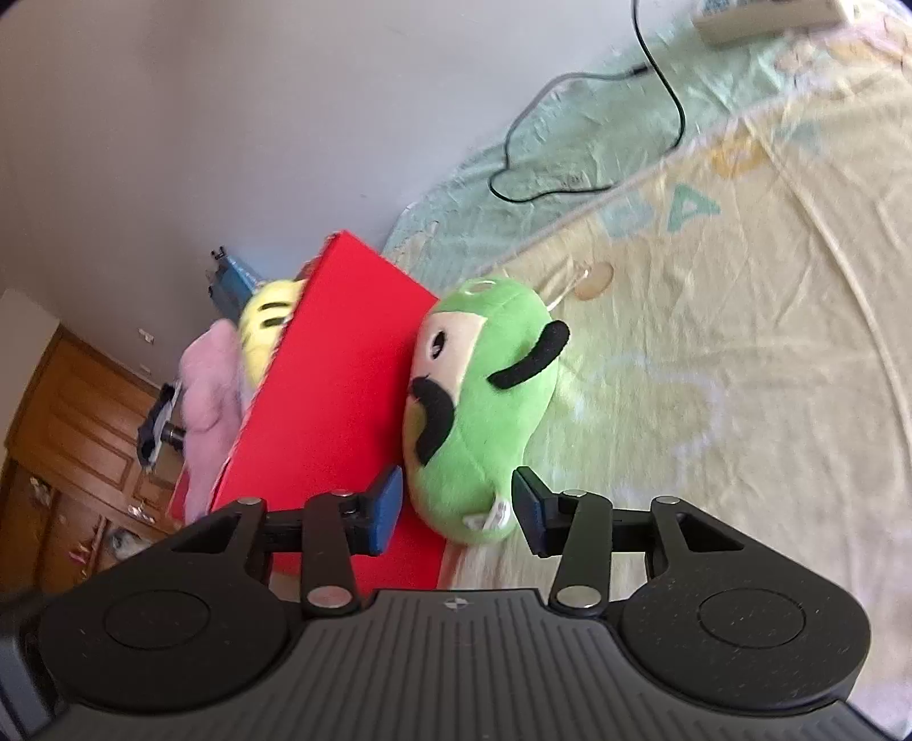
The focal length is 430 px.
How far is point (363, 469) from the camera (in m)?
0.210
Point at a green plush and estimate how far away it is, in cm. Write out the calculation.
Pixel: (489, 346)
Endpoints: (438, 531), (509, 279)
Apparent size = √((509 - 438)² + (531 - 279)²) = 262 px
Physical size ≈ 12.4 cm
Distance = focal length · physical size / apparent size = 430 · 12.4 / 262 = 20.4 cm
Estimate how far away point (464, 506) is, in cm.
17.2
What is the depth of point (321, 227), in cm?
80.5
